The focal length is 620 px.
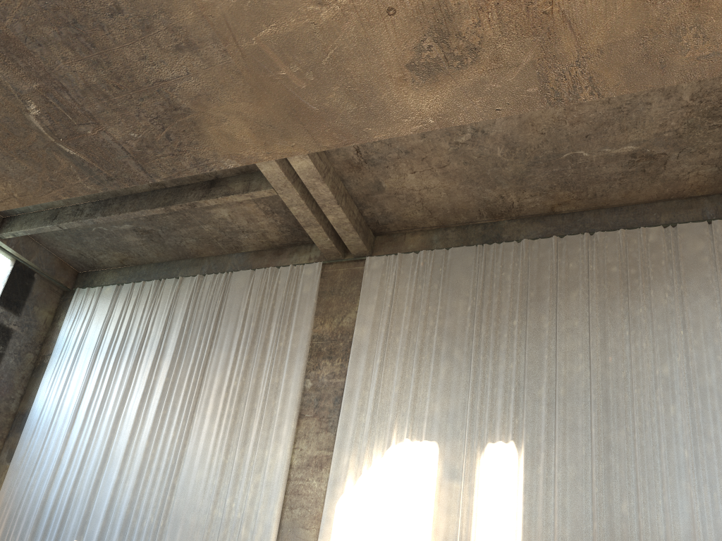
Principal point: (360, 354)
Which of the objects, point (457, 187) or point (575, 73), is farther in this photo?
point (457, 187)

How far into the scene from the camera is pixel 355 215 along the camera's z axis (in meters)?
13.2

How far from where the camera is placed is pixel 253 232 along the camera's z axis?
14.8m

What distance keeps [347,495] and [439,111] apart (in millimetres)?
8902

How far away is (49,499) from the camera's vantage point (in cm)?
1422

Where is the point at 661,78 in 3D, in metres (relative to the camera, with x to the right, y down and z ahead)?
(1.55, -1.42, 3.19)

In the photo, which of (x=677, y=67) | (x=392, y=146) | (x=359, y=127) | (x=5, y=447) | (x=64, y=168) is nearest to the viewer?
(x=677, y=67)

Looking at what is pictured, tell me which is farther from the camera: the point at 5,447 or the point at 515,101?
the point at 5,447

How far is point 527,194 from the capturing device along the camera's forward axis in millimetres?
12226

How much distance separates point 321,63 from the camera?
3.39 meters

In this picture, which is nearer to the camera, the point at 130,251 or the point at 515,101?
the point at 515,101

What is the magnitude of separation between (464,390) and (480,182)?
4.10m

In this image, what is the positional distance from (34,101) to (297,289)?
10242mm

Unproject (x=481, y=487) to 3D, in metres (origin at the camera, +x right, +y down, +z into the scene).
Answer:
(2.06, 2.29, 10.62)

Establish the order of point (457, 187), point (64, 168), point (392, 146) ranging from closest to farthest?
1. point (64, 168)
2. point (392, 146)
3. point (457, 187)

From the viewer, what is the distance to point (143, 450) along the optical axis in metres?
13.7

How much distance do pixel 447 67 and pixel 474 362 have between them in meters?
8.65

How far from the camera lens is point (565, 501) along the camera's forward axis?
32.8 feet

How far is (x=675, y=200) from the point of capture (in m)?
11.8

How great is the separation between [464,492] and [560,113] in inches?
259

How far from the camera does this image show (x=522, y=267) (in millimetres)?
12220

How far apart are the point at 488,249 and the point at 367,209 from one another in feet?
8.94

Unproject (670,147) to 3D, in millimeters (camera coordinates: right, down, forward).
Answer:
(5314, -3555, 10650)
